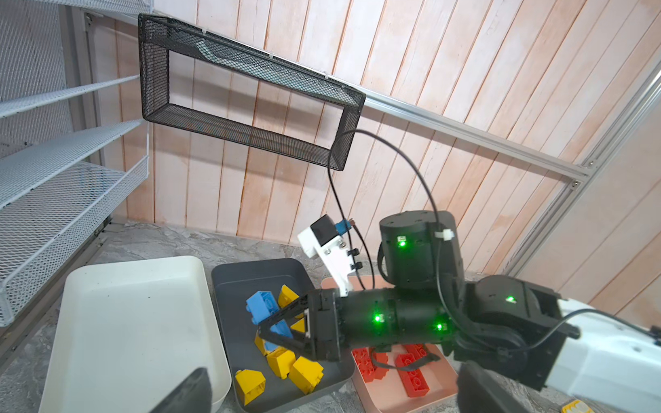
Question: How far apart are pixel x=324, y=57 and pixel x=53, y=67 in real space, point to point?
(A) 87.2cm
(B) 43.4cm
Answer: (B)

Question: If you measured from the camera, how much farther would pixel x=535, y=184 be than pixel x=383, y=24?
(A) 23.8cm
(B) 38.5cm
Answer: (A)

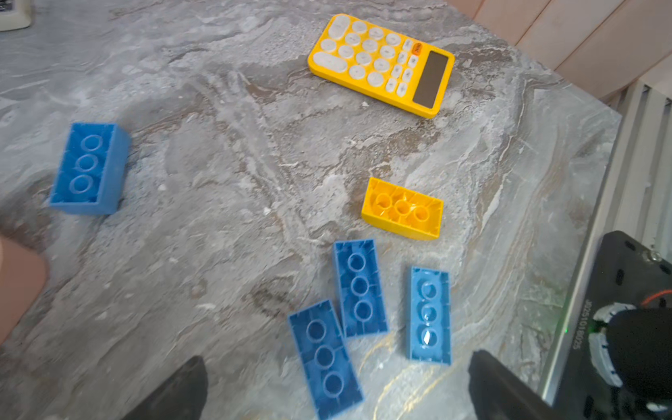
Question: How far apart are pixel x=32, y=370 and pixel x=45, y=96 in real space, point to point?
(A) 20.8cm
(B) 32.5cm
Answer: (A)

Question: If you measured from the camera, how much farther would pixel x=45, y=96 be than pixel x=32, y=370?
(A) 1.9cm
(B) 6.6cm
(C) 3.5cm
(D) 1.0cm
Answer: (B)

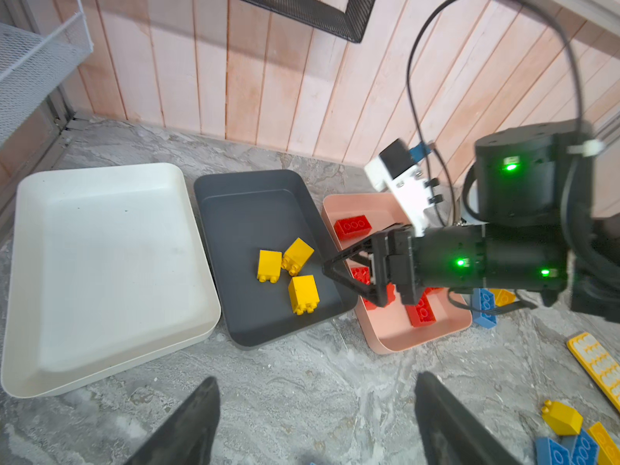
Question: How far apart are pixel x=8, y=88 and pixel x=395, y=388 in real space, point to point?
(A) 27.6cm
(B) 105.6cm
(C) 14.1cm
(D) 54.0cm
Answer: (D)

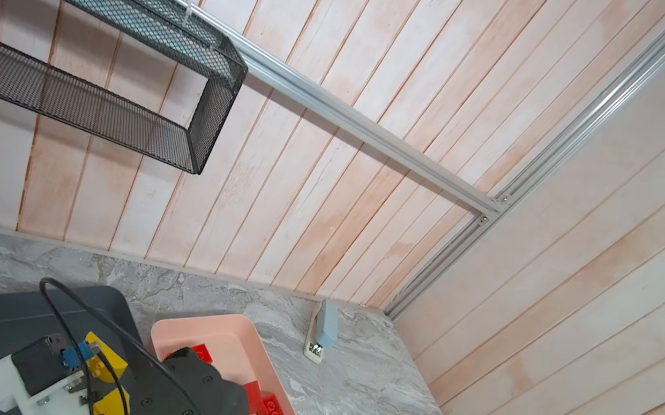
Question: How far apart are pixel x=24, y=241 and pixel x=512, y=392 in real space, point to point?
(A) 249.5cm
(B) 156.6cm
(C) 98.3cm
Answer: (C)

